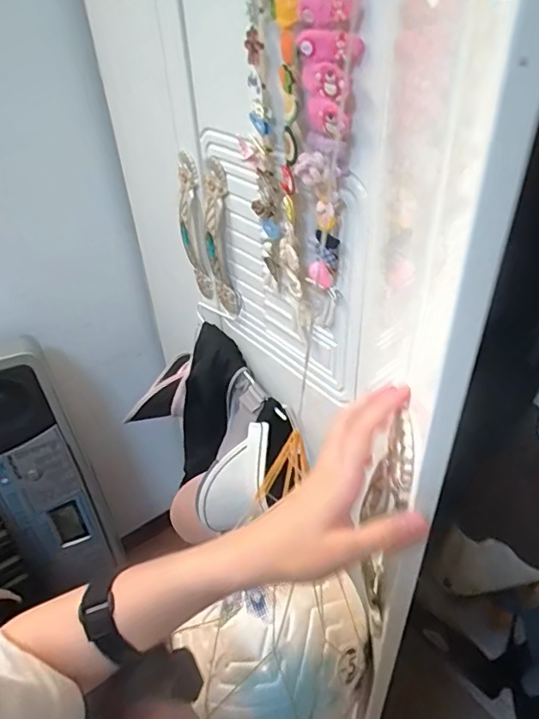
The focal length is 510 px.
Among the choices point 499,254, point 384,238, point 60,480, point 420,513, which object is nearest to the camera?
point 499,254

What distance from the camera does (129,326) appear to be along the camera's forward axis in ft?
5.013

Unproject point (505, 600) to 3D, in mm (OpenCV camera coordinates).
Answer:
(430, 438, 921)

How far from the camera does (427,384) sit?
2.564ft

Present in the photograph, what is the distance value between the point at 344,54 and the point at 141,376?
1179 millimetres

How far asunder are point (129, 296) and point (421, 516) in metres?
1.419

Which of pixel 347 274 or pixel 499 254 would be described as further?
pixel 347 274

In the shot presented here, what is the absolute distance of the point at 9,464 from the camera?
1128 millimetres

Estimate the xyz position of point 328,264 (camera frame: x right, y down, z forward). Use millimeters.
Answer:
(75, -122, 650)

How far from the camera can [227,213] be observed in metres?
0.809

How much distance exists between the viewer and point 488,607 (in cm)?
96.8

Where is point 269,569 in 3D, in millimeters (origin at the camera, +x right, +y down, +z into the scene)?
(0, 136, 328)

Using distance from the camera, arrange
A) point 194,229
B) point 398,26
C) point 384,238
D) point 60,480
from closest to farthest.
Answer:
point 398,26
point 384,238
point 194,229
point 60,480

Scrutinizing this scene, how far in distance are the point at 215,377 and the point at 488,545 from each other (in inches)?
21.83

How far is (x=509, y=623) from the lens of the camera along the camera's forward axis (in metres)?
0.948

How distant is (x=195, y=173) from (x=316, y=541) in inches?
26.09

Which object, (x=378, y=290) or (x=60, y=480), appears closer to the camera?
(x=378, y=290)

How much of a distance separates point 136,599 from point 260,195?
53.5 centimetres

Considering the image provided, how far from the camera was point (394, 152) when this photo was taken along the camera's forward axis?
0.549m

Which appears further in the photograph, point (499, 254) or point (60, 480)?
point (60, 480)

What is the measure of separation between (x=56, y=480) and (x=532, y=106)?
4.088ft

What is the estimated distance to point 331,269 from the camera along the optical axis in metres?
0.654

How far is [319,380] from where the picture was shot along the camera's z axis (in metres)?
0.792
